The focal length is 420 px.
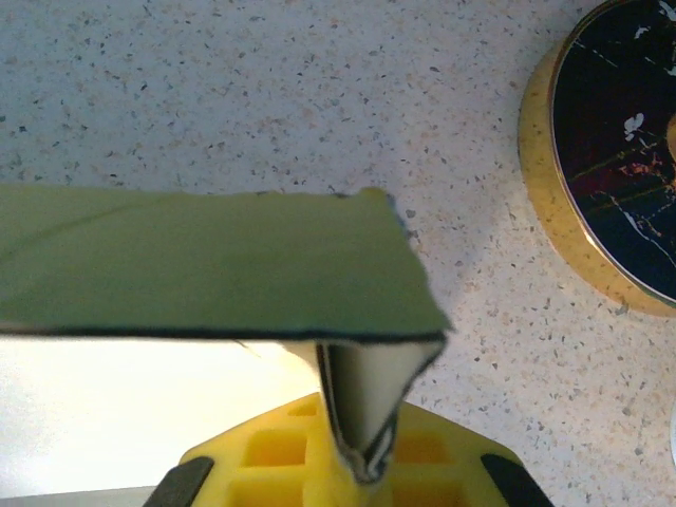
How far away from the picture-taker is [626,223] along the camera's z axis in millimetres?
171

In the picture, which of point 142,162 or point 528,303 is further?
point 528,303

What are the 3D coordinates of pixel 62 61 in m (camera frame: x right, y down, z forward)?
(-0.107, -0.075, 0.157)

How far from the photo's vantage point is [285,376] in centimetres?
15.3

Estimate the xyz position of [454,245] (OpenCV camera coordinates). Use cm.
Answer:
(4.9, -0.5, 17.7)

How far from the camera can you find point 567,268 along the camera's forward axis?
7.30 inches

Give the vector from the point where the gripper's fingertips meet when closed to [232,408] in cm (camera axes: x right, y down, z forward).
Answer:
(-4.0, 2.0, 5.7)

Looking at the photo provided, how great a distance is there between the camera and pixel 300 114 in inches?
6.79

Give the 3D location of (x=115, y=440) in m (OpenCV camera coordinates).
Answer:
(-0.078, 0.064, 0.143)

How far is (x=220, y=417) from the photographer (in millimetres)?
149

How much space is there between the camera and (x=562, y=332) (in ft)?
0.59

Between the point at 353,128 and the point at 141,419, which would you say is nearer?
the point at 141,419

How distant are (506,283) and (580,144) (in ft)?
0.22

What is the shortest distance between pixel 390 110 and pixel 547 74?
0.233ft

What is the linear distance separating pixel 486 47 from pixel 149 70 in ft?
0.50

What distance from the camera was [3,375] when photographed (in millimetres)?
138

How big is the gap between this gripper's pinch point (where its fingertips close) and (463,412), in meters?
0.09

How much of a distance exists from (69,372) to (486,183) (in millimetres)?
180

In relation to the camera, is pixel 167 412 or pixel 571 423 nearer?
pixel 167 412

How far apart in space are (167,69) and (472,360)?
0.17 metres

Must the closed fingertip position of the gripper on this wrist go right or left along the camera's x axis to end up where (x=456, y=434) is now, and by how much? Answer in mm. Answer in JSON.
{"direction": "right", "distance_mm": 18}

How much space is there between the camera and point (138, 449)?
0.473 feet

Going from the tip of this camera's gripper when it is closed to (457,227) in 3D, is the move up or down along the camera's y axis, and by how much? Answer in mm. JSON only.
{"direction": "up", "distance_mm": 48}

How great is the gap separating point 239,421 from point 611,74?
0.21 m

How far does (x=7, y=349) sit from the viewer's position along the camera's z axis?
139mm
